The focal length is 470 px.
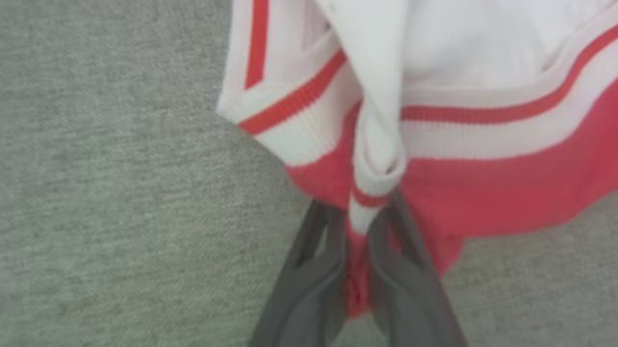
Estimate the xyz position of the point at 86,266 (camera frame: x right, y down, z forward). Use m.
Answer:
(-0.050, 0.021, 0.117)

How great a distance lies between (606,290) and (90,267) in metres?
0.128

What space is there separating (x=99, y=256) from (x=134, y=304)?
14 millimetres

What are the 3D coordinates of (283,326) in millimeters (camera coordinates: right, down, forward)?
(-3, 22, 69)

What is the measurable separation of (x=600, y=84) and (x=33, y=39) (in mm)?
144

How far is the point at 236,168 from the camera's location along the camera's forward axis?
0.391 feet

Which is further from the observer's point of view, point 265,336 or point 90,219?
point 90,219

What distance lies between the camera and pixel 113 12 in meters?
0.127

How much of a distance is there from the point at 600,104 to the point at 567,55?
0.016m

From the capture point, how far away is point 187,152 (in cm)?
12.0

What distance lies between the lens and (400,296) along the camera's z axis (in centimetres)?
7.0

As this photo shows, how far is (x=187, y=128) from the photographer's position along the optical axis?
0.121 meters

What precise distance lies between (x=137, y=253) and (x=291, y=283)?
5.4cm

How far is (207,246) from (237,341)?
2.3 centimetres

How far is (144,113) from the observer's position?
0.122 m

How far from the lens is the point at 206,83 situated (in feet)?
0.404

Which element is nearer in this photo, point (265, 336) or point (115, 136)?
point (265, 336)

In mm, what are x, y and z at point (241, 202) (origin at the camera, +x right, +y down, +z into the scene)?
(-16, 7, 118)

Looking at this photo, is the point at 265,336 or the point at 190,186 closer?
the point at 265,336

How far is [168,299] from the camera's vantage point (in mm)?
115

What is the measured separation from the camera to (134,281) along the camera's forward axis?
0.116m
